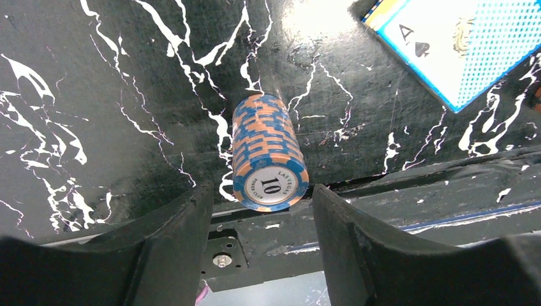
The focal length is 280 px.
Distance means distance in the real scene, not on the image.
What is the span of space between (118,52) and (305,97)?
0.118m

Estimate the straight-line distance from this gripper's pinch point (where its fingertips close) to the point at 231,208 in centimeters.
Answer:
11.2

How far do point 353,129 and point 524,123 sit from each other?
0.147 meters

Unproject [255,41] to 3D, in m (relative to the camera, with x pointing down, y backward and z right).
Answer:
(-0.067, -0.162, -0.006)

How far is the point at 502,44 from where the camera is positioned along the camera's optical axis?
15.7cm

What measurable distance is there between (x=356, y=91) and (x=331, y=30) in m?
0.047

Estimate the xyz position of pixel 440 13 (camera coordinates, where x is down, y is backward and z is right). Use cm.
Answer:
(-7.4, -14.2, 9.1)

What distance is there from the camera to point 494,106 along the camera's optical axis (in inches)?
8.27

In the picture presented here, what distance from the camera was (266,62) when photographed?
6.73 inches

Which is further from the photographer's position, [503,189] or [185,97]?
[503,189]

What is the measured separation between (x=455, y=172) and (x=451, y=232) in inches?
3.89

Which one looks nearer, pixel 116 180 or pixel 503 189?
pixel 116 180

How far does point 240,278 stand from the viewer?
0.331 m

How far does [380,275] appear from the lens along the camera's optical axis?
0.061 meters

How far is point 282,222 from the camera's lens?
0.277 metres

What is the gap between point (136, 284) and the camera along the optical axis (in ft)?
0.205

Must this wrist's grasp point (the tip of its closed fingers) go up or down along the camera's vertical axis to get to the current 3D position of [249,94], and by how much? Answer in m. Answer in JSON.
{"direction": "up", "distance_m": 0.058}

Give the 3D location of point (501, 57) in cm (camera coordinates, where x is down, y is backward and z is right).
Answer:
(-5.8, -16.2, 14.0)

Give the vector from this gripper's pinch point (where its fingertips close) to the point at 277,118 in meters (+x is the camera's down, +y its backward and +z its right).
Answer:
(-0.040, -0.012, 0.009)

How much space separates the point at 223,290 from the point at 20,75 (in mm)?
299

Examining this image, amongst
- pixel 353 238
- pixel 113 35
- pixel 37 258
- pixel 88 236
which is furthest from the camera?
pixel 88 236

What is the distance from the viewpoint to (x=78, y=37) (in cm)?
15.1

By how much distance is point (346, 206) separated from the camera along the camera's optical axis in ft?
0.348

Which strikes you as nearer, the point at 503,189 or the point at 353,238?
the point at 353,238

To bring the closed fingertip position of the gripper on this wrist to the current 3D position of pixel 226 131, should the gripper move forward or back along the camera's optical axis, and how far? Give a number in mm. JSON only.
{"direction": "forward", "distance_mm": 50}

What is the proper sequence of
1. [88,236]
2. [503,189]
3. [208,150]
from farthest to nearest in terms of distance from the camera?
[503,189] → [88,236] → [208,150]

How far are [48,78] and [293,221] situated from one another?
224mm
